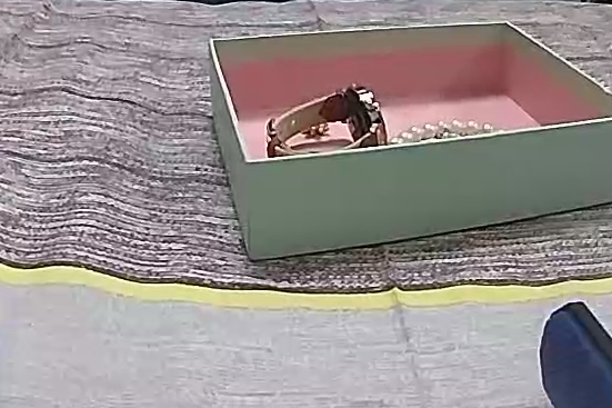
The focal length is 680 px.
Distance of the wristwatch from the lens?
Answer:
35.1 cm
